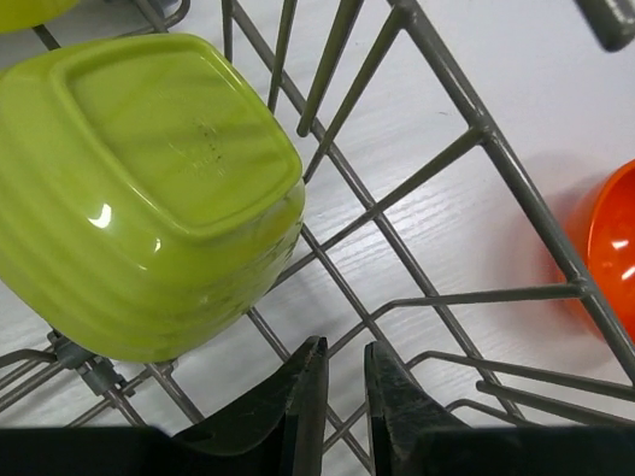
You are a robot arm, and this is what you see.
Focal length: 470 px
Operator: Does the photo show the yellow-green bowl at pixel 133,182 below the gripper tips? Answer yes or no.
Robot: No.
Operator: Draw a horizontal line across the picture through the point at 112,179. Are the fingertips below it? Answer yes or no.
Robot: Yes.
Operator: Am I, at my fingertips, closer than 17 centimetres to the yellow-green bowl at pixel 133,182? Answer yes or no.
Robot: Yes.
